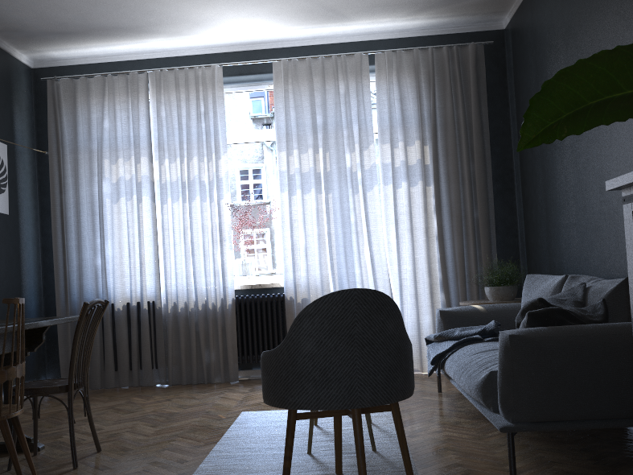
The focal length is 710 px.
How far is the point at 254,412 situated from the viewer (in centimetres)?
464

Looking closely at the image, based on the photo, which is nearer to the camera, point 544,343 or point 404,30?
point 544,343

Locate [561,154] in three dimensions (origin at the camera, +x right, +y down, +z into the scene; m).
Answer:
(1.68, -0.56, 4.96)

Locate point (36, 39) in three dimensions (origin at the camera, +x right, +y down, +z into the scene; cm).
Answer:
(-236, -166, 599)

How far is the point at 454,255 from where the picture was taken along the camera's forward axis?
612 centimetres

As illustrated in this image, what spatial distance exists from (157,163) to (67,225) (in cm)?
98

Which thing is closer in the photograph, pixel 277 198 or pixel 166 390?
pixel 166 390

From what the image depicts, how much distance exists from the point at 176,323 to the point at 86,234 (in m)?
1.14

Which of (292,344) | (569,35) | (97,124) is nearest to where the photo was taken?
(292,344)

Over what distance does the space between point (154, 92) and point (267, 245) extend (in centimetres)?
169

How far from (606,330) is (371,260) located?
326 centimetres

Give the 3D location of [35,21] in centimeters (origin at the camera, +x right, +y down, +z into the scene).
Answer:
(-221, -170, 558)

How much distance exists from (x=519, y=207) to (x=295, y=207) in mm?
1930

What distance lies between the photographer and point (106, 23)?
574 centimetres

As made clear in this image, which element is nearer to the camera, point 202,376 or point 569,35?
point 569,35

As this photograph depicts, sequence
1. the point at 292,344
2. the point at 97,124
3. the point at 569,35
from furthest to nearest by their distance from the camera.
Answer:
the point at 97,124 → the point at 569,35 → the point at 292,344

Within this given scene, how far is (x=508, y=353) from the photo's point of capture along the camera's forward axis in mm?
2885

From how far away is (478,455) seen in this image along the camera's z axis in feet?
10.8

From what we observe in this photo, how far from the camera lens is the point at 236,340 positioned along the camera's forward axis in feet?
20.3

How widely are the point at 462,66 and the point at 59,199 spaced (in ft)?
12.2

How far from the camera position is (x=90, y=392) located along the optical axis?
6006mm

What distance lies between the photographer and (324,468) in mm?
3169

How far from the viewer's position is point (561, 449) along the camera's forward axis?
3.30 meters
